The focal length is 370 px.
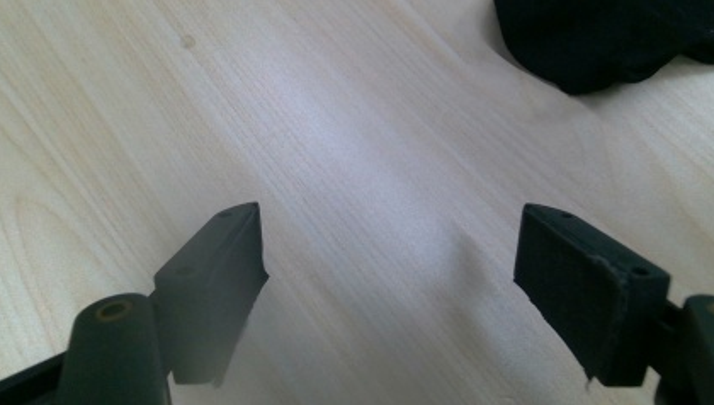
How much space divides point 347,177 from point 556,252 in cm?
7.3

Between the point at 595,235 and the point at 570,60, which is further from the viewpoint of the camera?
the point at 570,60

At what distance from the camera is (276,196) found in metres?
0.130

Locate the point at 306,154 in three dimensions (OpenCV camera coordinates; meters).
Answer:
(-0.018, -0.018, 0.134)

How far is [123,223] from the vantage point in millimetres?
128

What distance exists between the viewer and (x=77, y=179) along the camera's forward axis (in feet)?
0.433

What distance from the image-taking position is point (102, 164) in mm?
133

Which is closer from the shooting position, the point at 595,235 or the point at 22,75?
the point at 595,235

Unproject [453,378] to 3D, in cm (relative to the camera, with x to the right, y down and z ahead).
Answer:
(3.0, 5.5, 11.6)

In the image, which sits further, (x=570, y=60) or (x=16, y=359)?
(x=570, y=60)

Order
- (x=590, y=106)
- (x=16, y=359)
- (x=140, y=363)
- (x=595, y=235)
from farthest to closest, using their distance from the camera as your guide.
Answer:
(x=590, y=106), (x=16, y=359), (x=595, y=235), (x=140, y=363)

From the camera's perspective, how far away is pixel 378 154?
0.134m

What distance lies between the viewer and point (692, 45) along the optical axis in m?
0.143

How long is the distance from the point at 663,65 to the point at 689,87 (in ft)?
0.042

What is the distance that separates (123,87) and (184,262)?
108 millimetres

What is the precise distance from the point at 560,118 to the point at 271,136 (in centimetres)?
10.9

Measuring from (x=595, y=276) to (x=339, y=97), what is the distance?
10.3 cm

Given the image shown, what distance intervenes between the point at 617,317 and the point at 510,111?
9.4 centimetres

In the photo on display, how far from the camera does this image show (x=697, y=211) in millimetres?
131

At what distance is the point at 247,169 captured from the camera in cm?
13.3

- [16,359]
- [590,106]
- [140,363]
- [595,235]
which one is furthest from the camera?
[590,106]

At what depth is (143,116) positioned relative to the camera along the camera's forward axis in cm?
13.8

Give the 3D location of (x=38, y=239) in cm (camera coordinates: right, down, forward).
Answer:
(-11.0, 1.3, 12.7)
